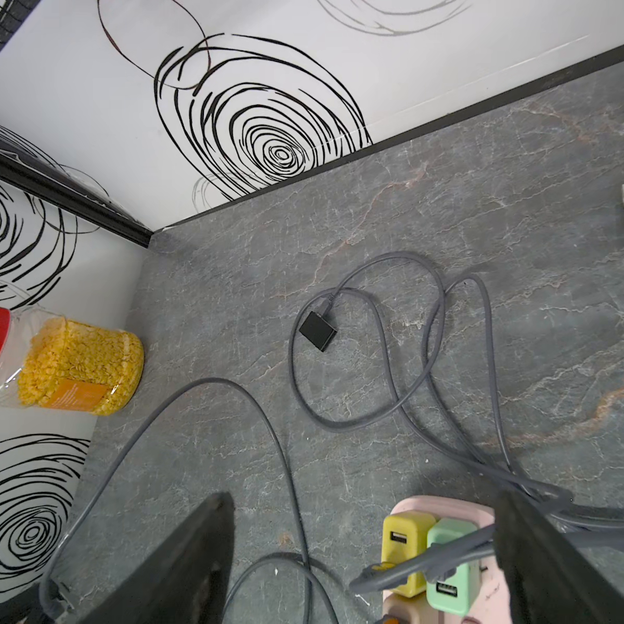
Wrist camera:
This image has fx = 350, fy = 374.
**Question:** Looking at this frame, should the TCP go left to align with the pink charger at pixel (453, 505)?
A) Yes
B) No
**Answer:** B

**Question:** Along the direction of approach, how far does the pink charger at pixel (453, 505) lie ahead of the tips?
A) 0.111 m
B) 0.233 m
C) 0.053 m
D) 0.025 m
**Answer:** A

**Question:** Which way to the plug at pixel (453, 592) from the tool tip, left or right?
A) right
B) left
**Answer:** A

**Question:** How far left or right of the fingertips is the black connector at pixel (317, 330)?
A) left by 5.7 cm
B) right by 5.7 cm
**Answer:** A

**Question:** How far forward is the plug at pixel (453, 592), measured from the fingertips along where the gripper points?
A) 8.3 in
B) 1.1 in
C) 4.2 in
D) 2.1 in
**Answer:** D

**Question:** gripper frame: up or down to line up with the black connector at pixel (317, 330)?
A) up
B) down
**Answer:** B

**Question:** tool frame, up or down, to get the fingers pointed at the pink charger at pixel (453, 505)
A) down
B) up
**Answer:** A

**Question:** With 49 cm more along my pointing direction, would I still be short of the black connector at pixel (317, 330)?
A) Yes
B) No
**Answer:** B

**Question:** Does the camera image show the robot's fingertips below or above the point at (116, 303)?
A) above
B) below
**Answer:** B

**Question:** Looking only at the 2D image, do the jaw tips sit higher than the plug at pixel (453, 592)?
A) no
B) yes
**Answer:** B

